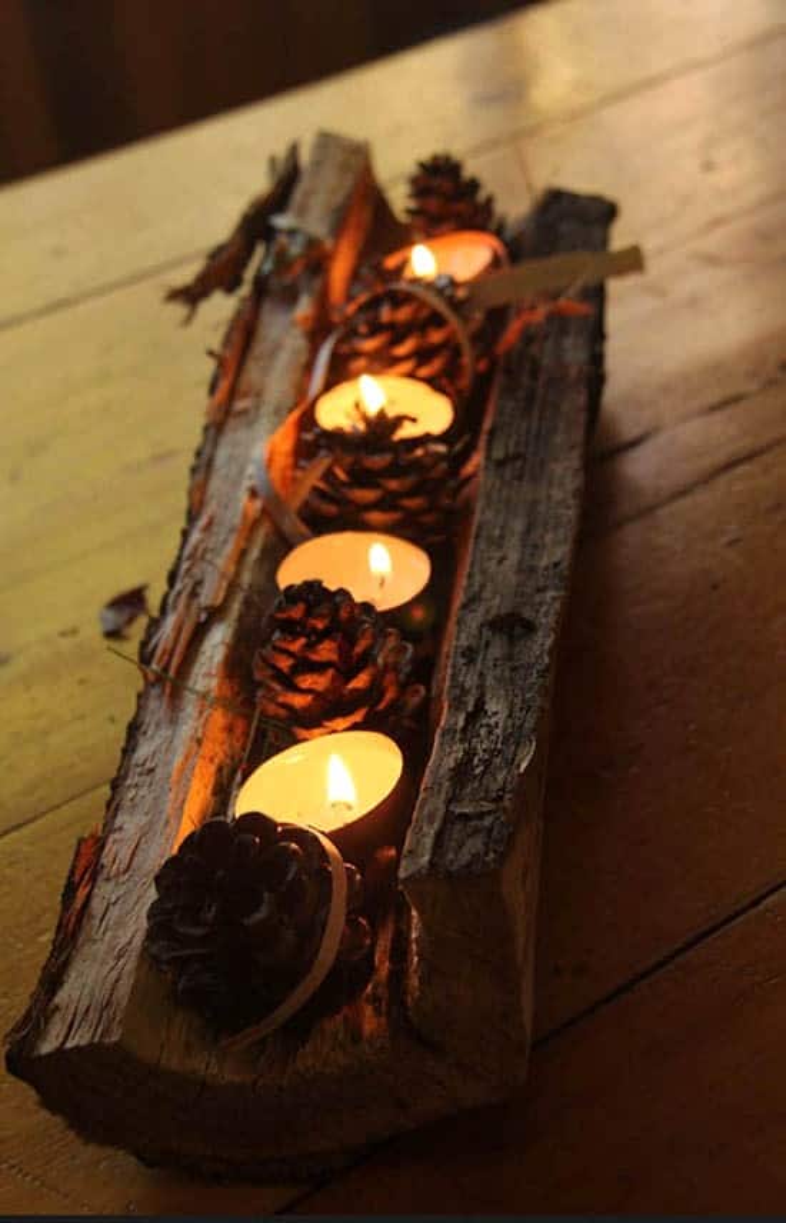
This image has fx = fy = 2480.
Operator: how far away is the centerpiece arrangement from the camera in this shot
Answer in a sentence.
Robot: The camera's distance to the centerpiece arrangement comes out to 569 mm.
Operator: I'd like the distance from the camera to the pine cone @ (252, 919). Answer in a sentence.
Robot: Along the camera's viewing axis, the pine cone @ (252, 919) is 510 mm out.
Operator: Check whether the distance from the camera to the lit tea light candle @ (326, 780) exceeds 310 mm. Answer yes or no.
Robot: Yes.
Operator: How far back is the spot at pixel (276, 499) relative to the hollowed log candle holder @ (458, 777), as seen by the camera? Answer in a sentence.
Robot: The distance from the camera to the spot at pixel (276, 499) exceeds that to the hollowed log candle holder @ (458, 777) by 114 mm.
Operator: Distance between the hollowed log candle holder @ (458, 777) and the pine cone @ (252, 919) please
Reply in plain English.
Robot: Straight-line distance, the hollowed log candle holder @ (458, 777) to the pine cone @ (252, 919): 54 mm.
